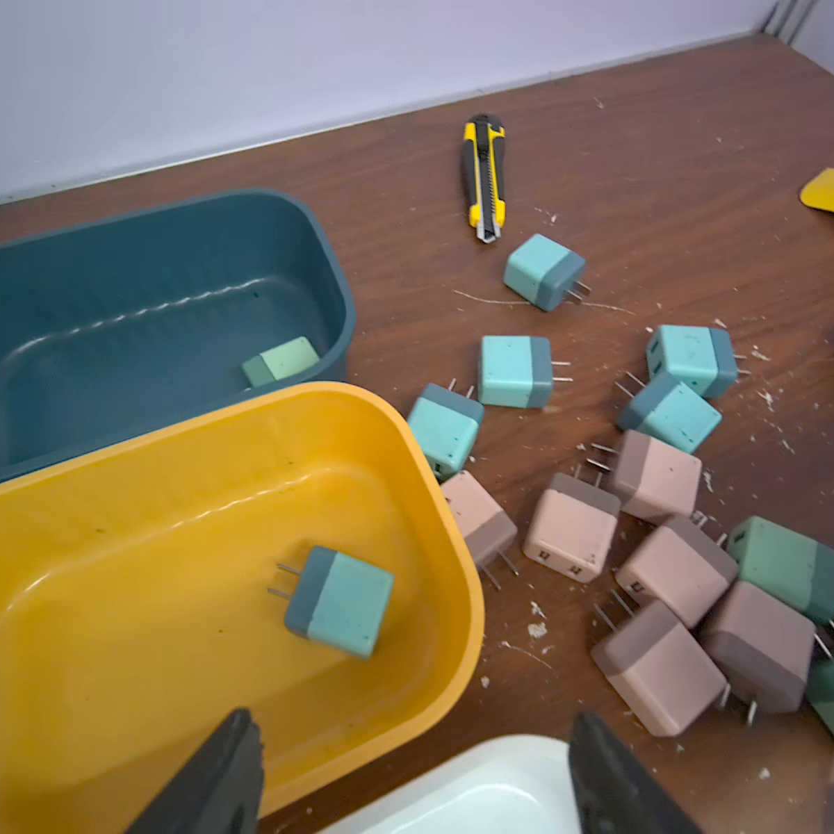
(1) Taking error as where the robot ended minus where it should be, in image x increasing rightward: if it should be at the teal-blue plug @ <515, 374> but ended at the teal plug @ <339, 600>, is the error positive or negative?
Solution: negative
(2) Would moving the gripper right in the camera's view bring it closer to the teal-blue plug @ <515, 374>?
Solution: yes
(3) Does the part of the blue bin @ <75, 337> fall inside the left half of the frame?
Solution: yes
